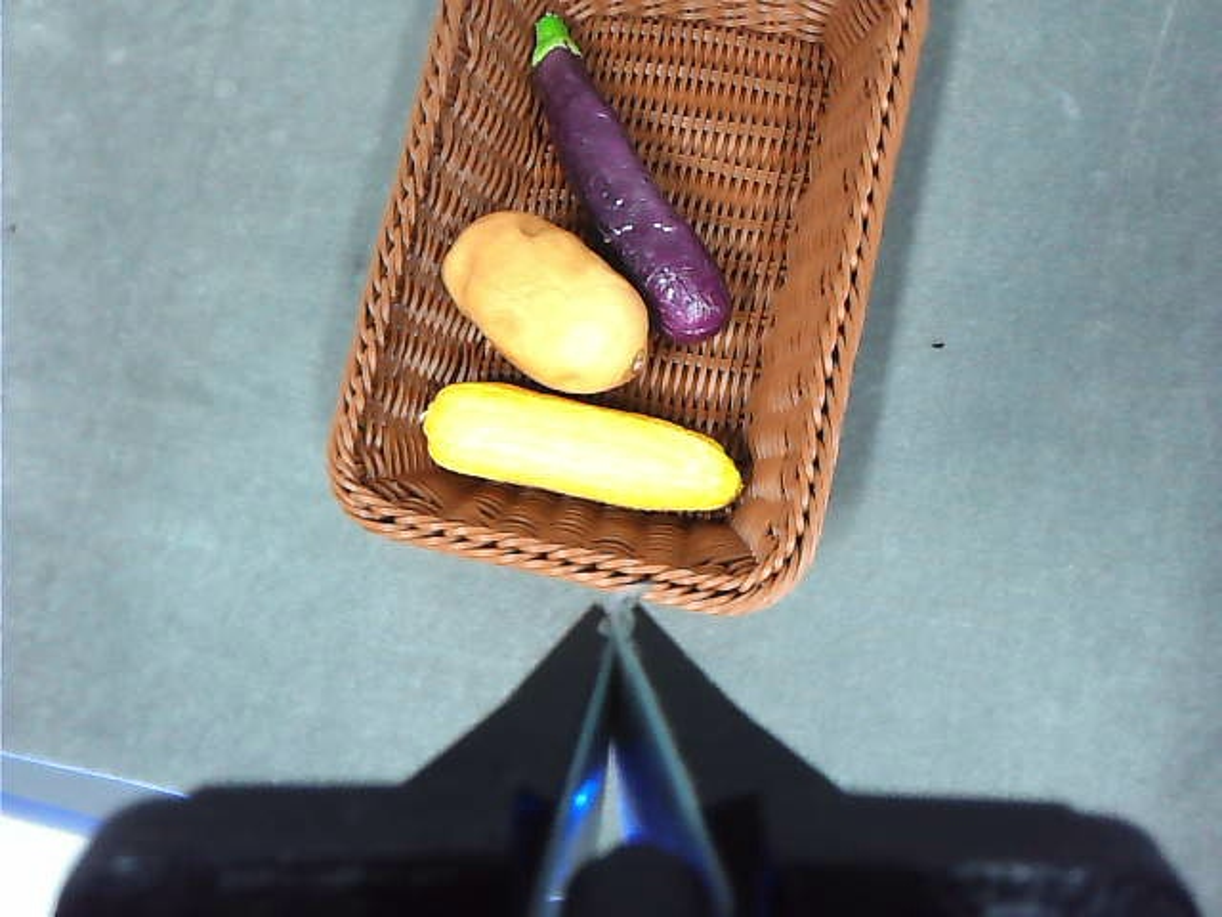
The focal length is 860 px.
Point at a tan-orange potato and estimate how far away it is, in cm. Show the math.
Pixel: (547, 298)
Edges: (463, 231), (634, 377)
Span in the image = sqrt((634 - 463)**2 + (377 - 231)**2) = 225 px
Real span ~ 9.0 cm
Depth = focal length * real span / span in the image = 860 * 9.0 / 225 = 34.4 cm
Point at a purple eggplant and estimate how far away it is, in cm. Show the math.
Pixel: (629, 190)
Edges: (582, 203), (642, 166)
Span in the image = sqrt((642 - 582)**2 + (203 - 166)**2) = 70 px
Real span ~ 2.9 cm
Depth = focal length * real span / span in the image = 860 * 2.9 / 70 = 35.6 cm
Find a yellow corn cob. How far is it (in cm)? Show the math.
Pixel: (581, 447)
Edges: (425, 417), (741, 483)
Span in the image = sqrt((741 - 425)**2 + (483 - 417)**2) = 323 px
Real span ~ 13.0 cm
Depth = focal length * real span / span in the image = 860 * 13.0 / 323 = 34.6 cm
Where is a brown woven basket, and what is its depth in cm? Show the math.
Pixel: (852, 287)
Edges: (385, 218), (863, 317)
Span in the image = sqrt((863 - 385)**2 + (317 - 218)**2) = 488 px
Real span ~ 19.4 cm
Depth = focal length * real span / span in the image = 860 * 19.4 / 488 = 34.2 cm
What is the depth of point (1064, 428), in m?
0.370
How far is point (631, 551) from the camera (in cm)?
32.5
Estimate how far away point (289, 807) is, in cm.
5.6
